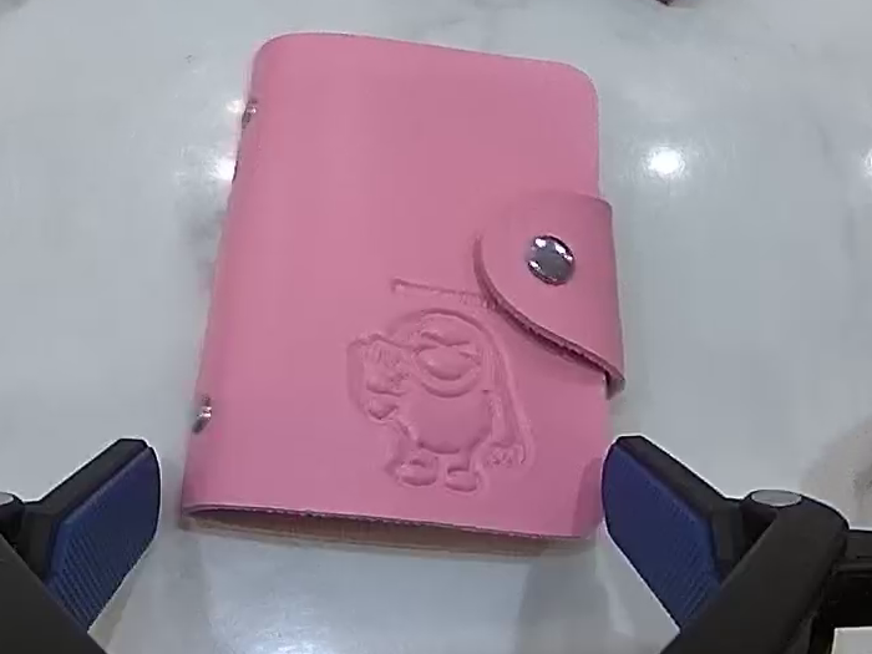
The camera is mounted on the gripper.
Question: Would you mind estimating how wide the pink wallet @ (412, 350) is? Round it. Say it as you would aloud.
Answer: eight centimetres

